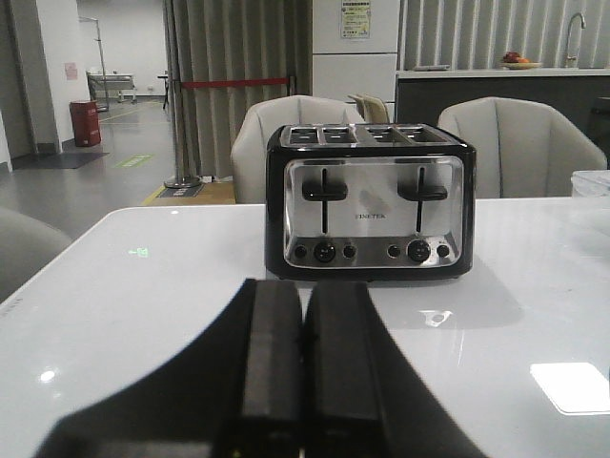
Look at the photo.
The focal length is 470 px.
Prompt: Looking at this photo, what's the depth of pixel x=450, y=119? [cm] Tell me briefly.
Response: It's 145.2 centimetres away.

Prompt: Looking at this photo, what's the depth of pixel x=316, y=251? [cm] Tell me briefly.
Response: It's 57.7 centimetres away.

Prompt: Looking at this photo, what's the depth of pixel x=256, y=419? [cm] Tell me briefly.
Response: It's 7.3 centimetres away.

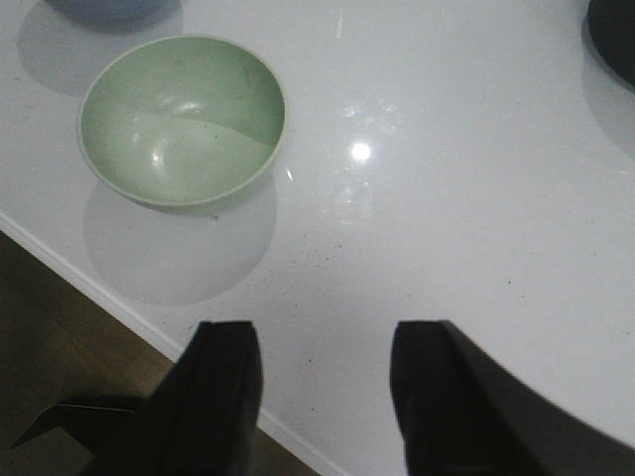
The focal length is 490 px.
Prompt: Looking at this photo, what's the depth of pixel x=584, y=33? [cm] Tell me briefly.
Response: It's 43.4 centimetres away.

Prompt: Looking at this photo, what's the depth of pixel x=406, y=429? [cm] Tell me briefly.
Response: It's 9.5 centimetres away.

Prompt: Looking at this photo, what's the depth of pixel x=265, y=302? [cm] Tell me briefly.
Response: It's 32.8 centimetres away.

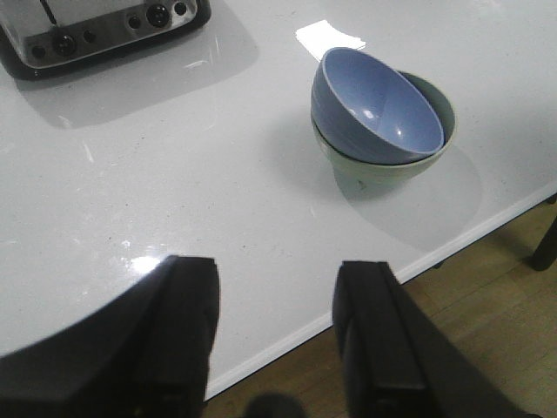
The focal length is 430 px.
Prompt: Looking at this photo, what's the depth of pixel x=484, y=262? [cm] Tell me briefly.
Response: It's 116.5 centimetres away.

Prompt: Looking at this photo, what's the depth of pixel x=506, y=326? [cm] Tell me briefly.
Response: It's 106.3 centimetres away.

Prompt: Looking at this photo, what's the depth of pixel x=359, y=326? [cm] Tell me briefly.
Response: It's 8.8 centimetres away.

